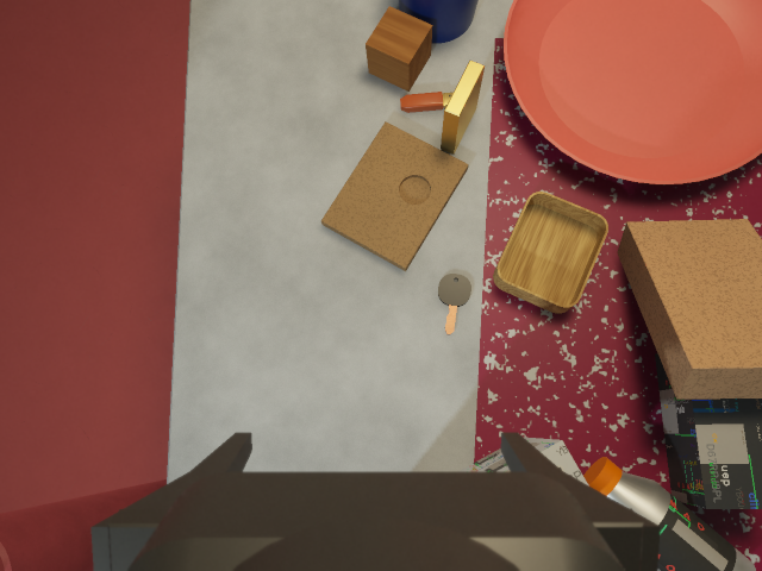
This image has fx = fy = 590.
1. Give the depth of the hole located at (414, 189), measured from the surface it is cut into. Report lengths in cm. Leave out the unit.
0.5
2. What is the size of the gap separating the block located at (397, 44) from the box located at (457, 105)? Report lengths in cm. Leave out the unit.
4.8
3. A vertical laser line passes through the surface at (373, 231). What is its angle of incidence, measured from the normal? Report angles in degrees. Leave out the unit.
0
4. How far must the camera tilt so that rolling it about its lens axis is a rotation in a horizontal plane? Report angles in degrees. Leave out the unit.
14
